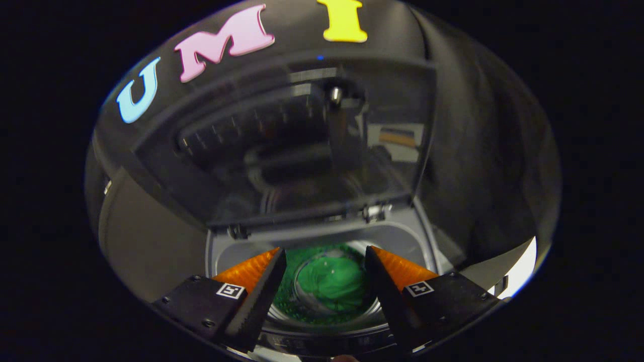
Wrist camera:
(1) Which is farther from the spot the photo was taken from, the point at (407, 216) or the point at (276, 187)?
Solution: point at (407, 216)
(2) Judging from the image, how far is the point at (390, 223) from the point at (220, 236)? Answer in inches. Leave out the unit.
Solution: 13.2
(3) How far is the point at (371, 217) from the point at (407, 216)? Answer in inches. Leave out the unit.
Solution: 2.6
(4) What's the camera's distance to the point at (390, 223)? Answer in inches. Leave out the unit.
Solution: 8.6
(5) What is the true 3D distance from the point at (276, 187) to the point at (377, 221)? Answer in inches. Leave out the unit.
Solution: 6.1
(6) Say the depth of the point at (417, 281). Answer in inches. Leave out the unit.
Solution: 3.0
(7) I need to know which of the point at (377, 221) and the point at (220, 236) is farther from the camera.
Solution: point at (220, 236)
